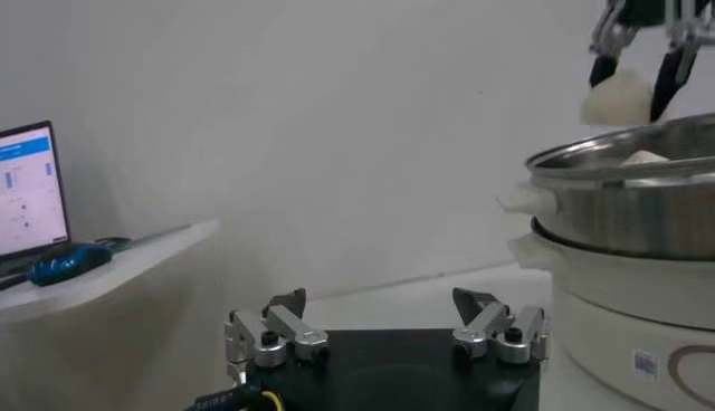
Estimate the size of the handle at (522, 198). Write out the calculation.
True size ≈ 5.8 cm
Opposite edges: (497, 198), (555, 198)
Apparent size = 555 - 497 = 58 px
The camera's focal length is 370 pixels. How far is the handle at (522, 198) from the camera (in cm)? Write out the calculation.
Depth = focal length × true size / apparent size = 370 × 5.8 / 58 = 37.0 cm
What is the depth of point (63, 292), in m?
0.368
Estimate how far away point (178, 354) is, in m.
0.818
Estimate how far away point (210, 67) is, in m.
0.701
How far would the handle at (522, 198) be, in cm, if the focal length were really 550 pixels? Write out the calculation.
Depth = focal length × true size / apparent size = 550 × 5.8 / 58 = 55.0 cm
